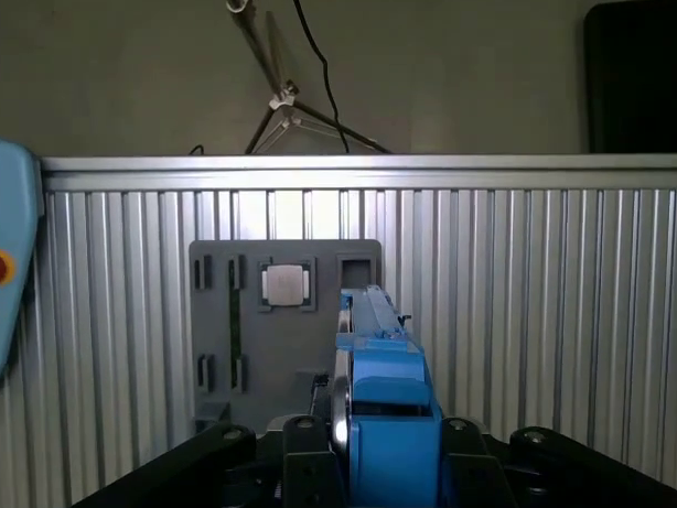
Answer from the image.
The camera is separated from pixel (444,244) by forty-seven centimetres.
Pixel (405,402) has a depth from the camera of twelve centimetres.
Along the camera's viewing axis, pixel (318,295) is forty-seven centimetres out.
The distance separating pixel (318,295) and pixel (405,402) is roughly thirty-five centimetres.
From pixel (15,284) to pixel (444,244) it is forty-four centimetres.
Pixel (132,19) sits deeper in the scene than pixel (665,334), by eighty centimetres.
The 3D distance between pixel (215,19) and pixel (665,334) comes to one hundred thirty-three centimetres.
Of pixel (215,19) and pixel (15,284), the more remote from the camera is pixel (215,19).
